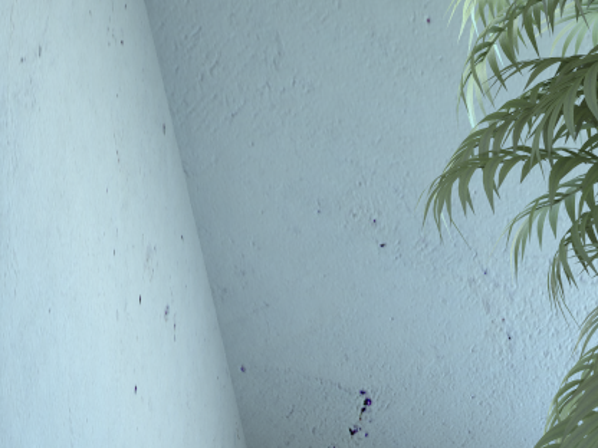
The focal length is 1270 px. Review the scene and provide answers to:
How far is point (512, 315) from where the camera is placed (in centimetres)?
291

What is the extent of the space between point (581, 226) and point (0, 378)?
0.87m

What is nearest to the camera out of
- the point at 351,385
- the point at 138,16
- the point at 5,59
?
the point at 5,59

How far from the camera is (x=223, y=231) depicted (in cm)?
286

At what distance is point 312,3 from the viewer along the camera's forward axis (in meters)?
2.46

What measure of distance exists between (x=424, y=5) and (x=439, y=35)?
73 mm

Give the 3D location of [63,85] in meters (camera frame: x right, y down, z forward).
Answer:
(-0.37, -0.22, 2.09)

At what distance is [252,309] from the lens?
9.85 feet

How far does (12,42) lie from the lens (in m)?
1.89

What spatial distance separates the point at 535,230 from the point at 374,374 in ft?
1.93

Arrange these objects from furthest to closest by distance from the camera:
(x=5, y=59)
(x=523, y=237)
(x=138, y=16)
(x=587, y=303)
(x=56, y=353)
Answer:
(x=587, y=303), (x=138, y=16), (x=56, y=353), (x=5, y=59), (x=523, y=237)

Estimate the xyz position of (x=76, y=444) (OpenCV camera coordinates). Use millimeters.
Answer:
(-353, 353, 2140)

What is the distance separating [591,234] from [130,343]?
1123 millimetres

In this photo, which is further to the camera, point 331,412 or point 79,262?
point 331,412

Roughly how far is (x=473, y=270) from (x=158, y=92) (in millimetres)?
805

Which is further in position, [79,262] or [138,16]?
[138,16]

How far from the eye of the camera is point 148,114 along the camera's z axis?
8.30 ft

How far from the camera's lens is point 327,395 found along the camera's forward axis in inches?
124

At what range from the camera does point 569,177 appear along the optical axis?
2.64m

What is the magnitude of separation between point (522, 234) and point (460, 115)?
918 millimetres

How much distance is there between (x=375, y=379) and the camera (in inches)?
122

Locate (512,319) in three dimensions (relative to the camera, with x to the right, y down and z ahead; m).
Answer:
(0.49, 0.22, 2.92)

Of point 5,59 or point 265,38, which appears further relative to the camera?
point 265,38
